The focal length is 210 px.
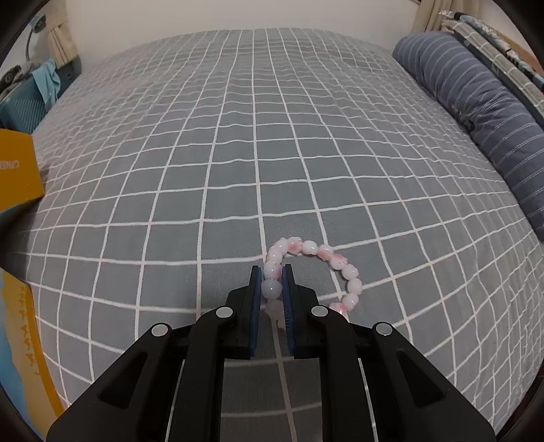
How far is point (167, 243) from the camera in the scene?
153 mm

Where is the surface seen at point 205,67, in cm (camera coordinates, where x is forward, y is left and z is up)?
(41.0, 16.8, 40.4)

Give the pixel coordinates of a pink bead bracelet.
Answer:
(314,269)

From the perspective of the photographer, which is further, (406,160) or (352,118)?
(352,118)

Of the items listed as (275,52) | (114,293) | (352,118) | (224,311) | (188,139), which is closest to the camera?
(224,311)

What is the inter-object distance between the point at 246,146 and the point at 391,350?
22.8 centimetres

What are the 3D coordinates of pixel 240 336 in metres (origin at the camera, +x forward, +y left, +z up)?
(0.065, 0.011, -0.039)

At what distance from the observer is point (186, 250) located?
0.494 ft

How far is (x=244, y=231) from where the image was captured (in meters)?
0.162

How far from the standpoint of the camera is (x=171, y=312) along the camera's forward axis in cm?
12.4

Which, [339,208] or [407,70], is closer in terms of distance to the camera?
[339,208]

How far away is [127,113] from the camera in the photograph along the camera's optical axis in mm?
291

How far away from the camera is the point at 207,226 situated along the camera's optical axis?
163 millimetres

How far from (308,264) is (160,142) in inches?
9.09

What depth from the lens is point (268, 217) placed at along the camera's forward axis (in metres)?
0.171

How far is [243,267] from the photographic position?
145 mm

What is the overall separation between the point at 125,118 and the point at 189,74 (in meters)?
0.210

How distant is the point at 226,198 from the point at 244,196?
0.016 m
